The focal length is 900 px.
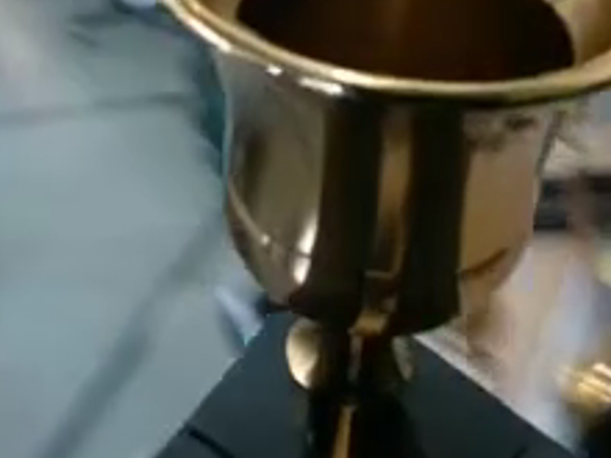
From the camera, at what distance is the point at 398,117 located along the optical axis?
0.217 ft

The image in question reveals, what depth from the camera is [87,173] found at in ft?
10.374

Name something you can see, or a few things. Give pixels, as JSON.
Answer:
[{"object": "brass candle stick holder", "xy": [417, 26]}]

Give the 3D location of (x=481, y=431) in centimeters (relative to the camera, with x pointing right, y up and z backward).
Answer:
(1.5, -1.7, -7.6)

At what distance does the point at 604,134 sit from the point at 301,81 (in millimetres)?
818

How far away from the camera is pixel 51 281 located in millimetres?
2658

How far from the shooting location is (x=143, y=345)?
231.6 cm

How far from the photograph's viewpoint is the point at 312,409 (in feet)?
0.287

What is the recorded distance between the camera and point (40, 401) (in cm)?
222.3

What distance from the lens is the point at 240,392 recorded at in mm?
83

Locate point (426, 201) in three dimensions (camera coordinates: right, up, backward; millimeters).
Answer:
(9, 2, -72)

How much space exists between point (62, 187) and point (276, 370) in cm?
315.5

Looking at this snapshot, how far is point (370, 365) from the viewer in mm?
89
